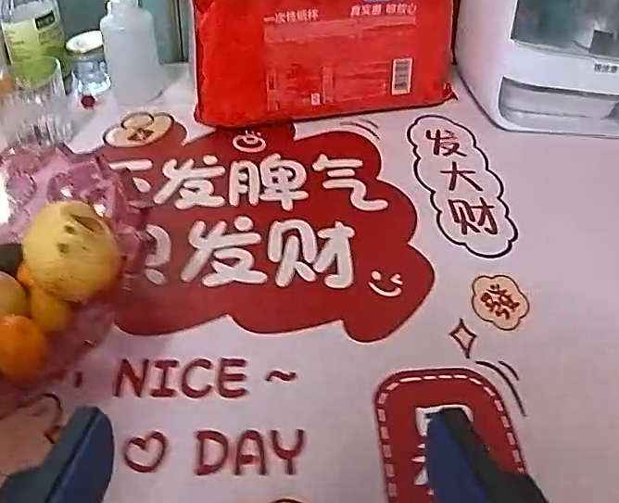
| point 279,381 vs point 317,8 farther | point 317,8 |
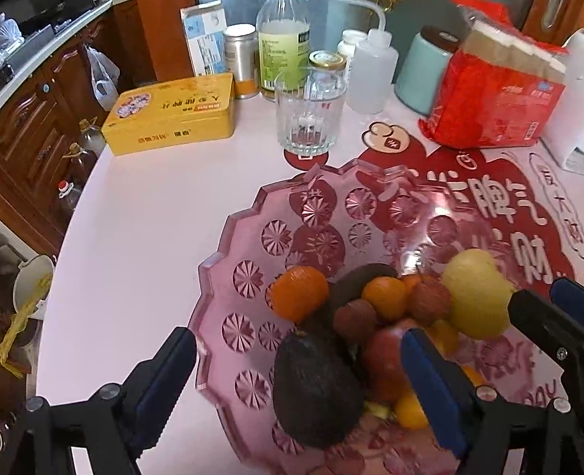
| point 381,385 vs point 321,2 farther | point 321,2 |
